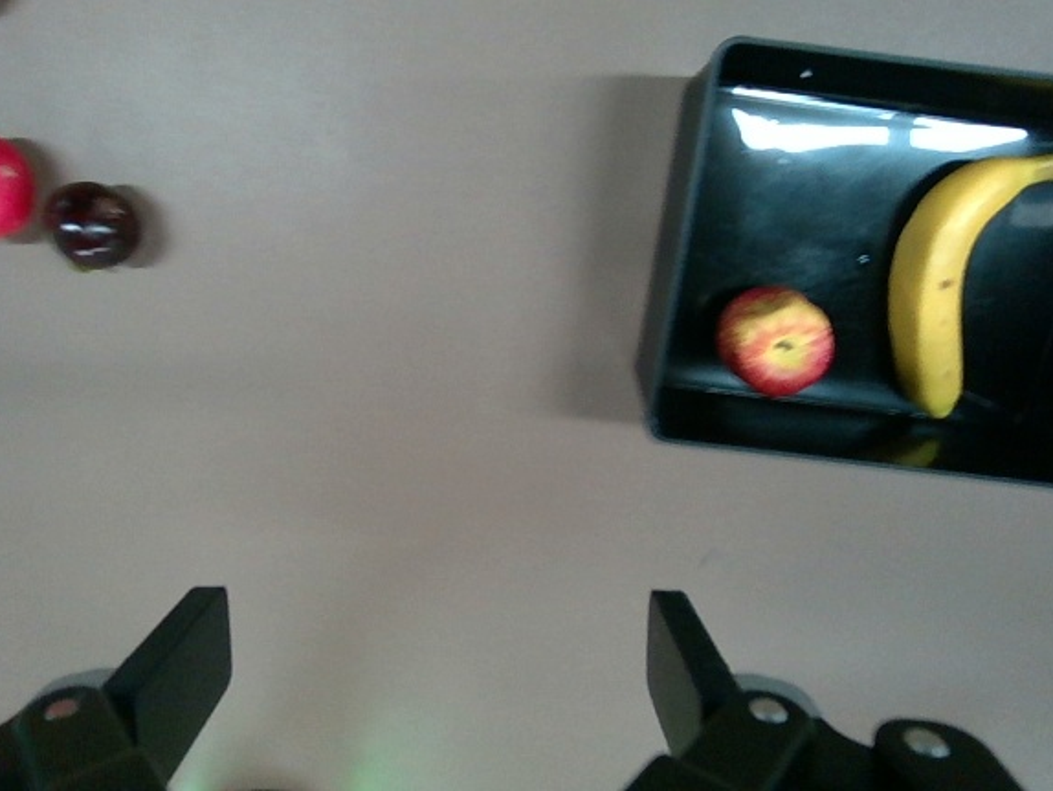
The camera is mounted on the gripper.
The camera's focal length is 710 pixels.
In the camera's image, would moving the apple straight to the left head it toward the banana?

no

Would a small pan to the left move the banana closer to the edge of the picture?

yes

